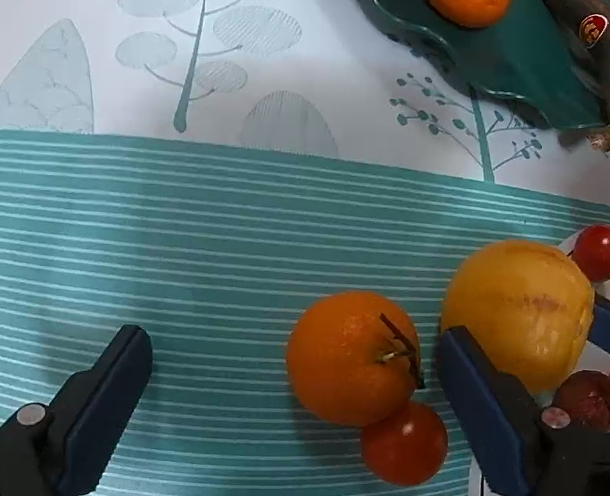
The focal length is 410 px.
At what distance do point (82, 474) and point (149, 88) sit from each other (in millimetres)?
130

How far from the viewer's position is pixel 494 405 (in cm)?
8.0

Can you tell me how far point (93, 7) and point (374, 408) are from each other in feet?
0.618

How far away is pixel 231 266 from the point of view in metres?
0.134

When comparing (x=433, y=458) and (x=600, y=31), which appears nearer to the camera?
(x=433, y=458)

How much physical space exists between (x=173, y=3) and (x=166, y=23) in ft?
0.041

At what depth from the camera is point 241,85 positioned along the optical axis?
0.147 m

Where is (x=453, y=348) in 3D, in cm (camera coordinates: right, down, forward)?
(4.1, 2.8, 10.6)

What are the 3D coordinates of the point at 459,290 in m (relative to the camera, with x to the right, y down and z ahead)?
(0.049, 0.014, 0.124)

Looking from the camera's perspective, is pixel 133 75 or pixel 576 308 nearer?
pixel 576 308

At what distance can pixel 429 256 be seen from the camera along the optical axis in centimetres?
15.0

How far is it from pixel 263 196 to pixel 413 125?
0.070 m

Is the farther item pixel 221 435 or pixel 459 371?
pixel 221 435

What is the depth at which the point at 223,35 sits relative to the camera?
5.90 inches

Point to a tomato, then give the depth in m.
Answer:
[403,443], 0.112 m

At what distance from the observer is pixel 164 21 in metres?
0.145

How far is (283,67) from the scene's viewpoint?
152 mm

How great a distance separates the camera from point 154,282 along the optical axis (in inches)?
5.00
